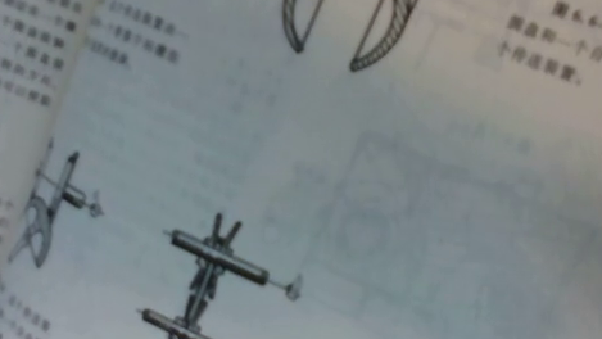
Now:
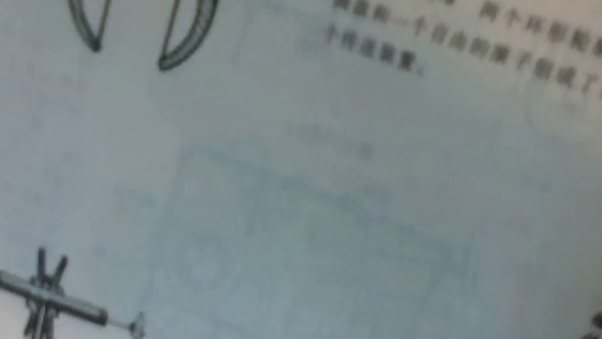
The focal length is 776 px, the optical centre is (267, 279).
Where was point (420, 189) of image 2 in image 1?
[570, 179]
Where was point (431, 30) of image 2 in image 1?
[591, 50]
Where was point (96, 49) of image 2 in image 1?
[299, 50]
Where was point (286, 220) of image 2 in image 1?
[445, 200]
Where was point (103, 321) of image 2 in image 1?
[263, 281]
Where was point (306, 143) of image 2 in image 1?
[470, 136]
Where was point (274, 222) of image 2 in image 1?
[432, 202]
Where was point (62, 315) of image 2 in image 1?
[227, 273]
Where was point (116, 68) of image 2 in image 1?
[311, 67]
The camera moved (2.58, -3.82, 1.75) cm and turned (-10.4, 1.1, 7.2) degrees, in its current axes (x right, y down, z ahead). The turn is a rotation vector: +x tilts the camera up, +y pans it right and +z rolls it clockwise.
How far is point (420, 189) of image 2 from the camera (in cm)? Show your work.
Match in image 1: (570, 179)
Lens distortion: small
Without the rotation = (570, 179) rotated by (10.4, -1.1, -7.2) degrees = (542, -6)
Parallax in y = -6 − 189 = -195 px
Pixels from centre = -6 − 279 = -285 px
Depth = (focal length × move down − pixels from centre × move ahead) ÷ parallax = (776 × (-3.82) − (-285) × 1.75) ÷ (-195) = (-2964.32 − (-498.75)) ÷ (-195) = -2465.57 ÷ (-195) = 12.6 cm
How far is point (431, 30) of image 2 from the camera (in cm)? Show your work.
Match in image 1: (591, 50)
Lens distortion: small
Without the rotation = (591, 50) rotated by (10.4, -1.1, -7.2) degrees = (556, -153)
Parallax in y = -153 − 30 = -183 px
Pixels from centre = -153 − 279 = -432 px
Depth = (focal length × move down − pixels from centre × move ahead) ÷ parallax = (776 × (-3.82) − (-432) × 1.75) ÷ (-183) = (-2964.32 − (-756)) ÷ (-183) = -2208.32 ÷ (-183) = 12.1 cm
